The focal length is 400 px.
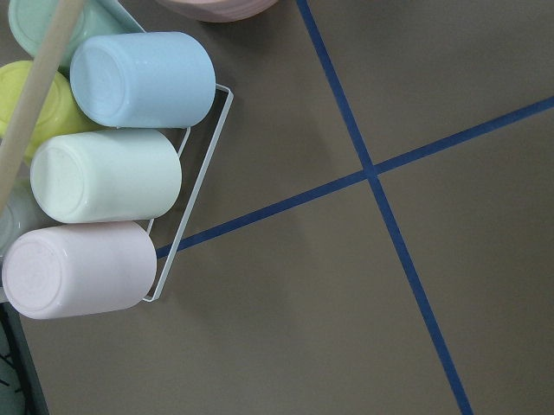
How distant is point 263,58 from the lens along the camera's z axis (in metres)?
0.408

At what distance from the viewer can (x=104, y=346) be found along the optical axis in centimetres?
41.1

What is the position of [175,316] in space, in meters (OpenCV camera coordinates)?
(-0.102, 0.107, 0.404)

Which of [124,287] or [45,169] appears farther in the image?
[124,287]

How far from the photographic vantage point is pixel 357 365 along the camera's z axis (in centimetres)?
38.0

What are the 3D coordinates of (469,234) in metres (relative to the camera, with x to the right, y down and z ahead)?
(0.179, 0.023, 0.375)

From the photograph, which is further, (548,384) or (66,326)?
(66,326)

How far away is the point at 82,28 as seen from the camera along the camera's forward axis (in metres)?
0.269

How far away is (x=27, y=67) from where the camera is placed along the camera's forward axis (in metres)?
0.267

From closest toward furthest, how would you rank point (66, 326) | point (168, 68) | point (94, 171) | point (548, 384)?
point (94, 171) → point (168, 68) → point (548, 384) → point (66, 326)

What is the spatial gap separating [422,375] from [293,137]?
10.09 inches

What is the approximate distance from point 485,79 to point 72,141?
360 millimetres

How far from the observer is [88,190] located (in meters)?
0.255

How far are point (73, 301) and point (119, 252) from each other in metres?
0.045

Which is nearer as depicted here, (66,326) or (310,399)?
(310,399)

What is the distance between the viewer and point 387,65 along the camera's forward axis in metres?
0.393

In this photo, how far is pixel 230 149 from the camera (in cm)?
40.7

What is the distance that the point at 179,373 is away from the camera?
40.0cm

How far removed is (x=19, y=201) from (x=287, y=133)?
237 millimetres

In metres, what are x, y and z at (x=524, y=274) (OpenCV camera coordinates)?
(0.225, 0.059, 0.367)

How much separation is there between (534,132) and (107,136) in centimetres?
36.9

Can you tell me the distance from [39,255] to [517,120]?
1.342ft

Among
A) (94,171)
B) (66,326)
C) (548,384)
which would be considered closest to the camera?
(94,171)
